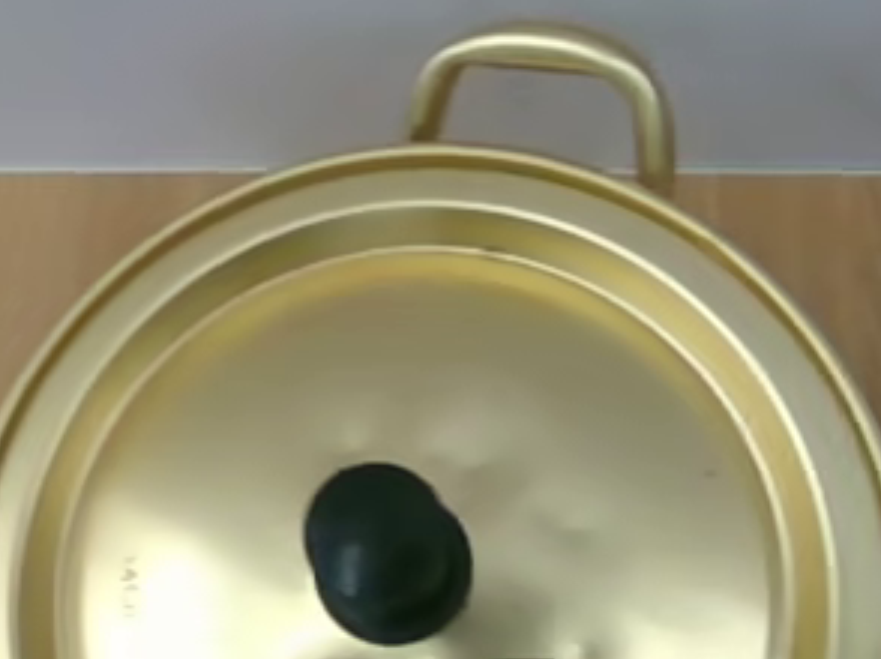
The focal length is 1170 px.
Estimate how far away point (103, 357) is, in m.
0.23
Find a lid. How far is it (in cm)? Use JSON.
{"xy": [229, 630], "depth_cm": 21.0}
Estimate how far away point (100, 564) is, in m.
0.22
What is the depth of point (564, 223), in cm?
22.1
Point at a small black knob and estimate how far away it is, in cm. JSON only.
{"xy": [391, 555], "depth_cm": 18.1}
